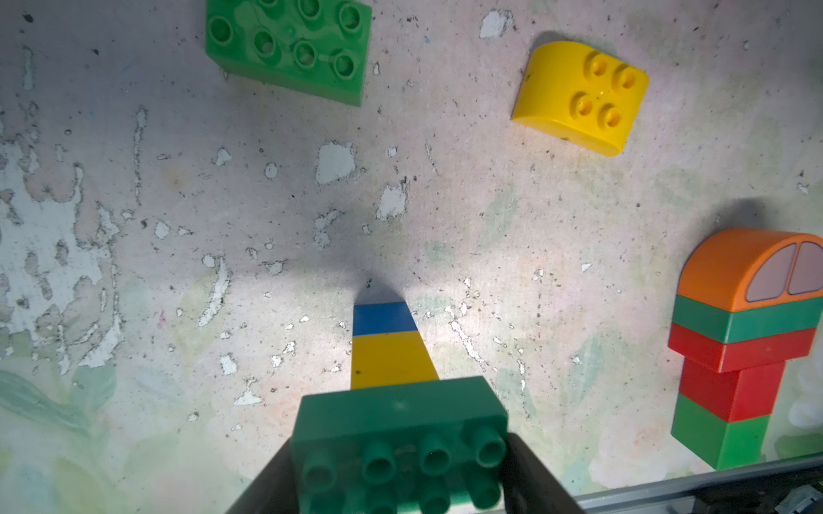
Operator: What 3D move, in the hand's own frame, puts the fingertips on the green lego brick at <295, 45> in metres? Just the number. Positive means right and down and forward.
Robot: [-0.044, -0.113, +0.083]
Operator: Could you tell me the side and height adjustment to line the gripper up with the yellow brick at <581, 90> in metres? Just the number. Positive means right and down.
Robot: [+0.084, -0.099]
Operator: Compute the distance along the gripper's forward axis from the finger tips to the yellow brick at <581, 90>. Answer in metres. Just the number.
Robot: 0.096
